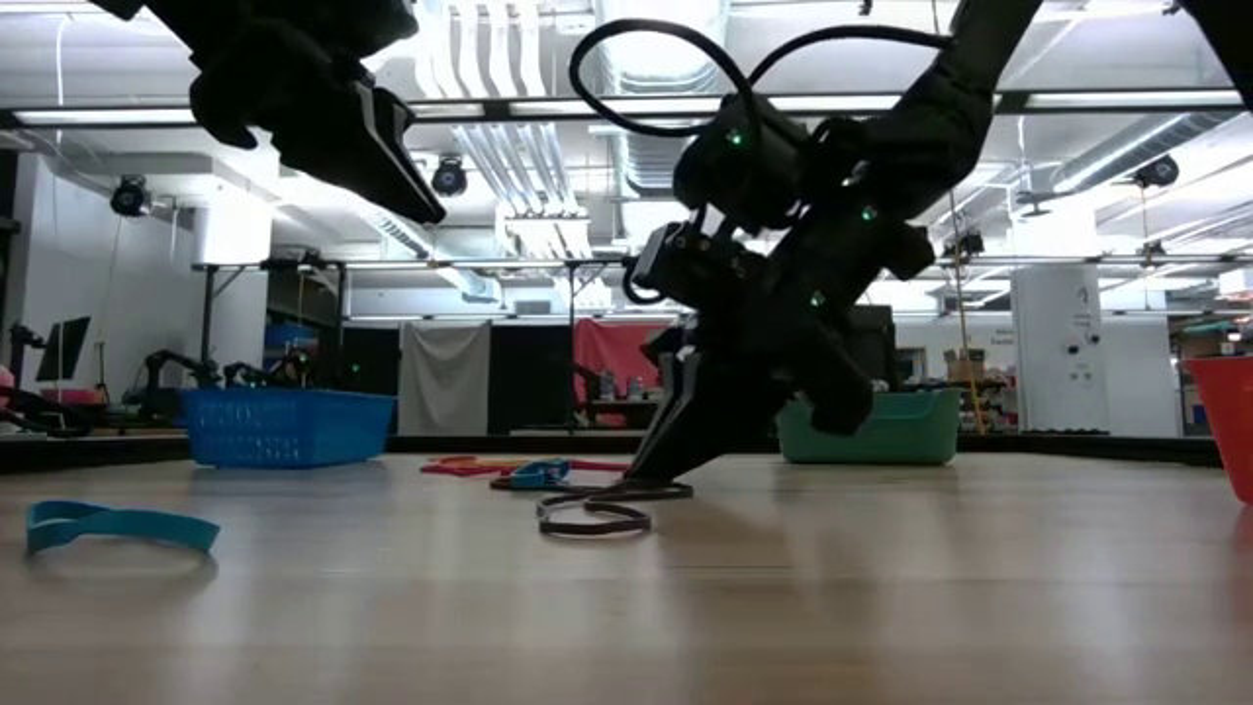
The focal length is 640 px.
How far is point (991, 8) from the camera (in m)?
0.382
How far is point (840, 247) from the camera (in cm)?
35.1
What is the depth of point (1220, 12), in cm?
39.3
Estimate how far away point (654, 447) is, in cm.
34.3
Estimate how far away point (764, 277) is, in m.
0.339
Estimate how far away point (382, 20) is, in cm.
36.1
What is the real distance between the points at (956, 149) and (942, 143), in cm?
0.9
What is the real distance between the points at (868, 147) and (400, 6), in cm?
26.9
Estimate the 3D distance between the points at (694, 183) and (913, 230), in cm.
12.9
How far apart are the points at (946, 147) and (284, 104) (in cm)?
34.8
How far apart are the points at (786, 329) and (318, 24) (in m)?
0.298
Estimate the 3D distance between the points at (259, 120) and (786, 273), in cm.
30.3
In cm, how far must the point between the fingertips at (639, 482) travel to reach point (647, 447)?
2.0
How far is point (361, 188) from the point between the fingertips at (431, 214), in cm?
4.3
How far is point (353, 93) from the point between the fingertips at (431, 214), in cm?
7.9
